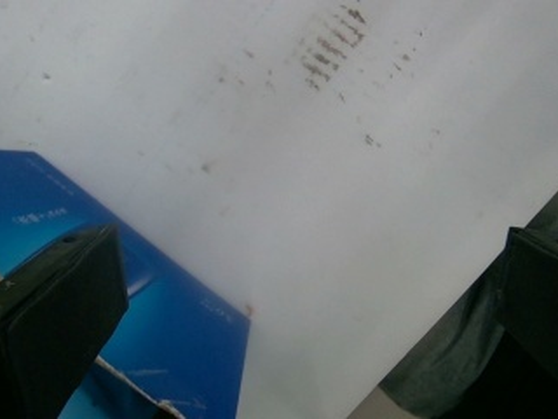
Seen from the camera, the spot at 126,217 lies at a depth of 33.6 cm.
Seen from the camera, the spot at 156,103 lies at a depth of 32.2 cm.
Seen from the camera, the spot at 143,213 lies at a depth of 33.6 cm.
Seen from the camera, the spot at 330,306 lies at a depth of 35.5 cm.
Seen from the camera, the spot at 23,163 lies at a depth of 29.1 cm.
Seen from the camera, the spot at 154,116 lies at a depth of 32.4 cm.
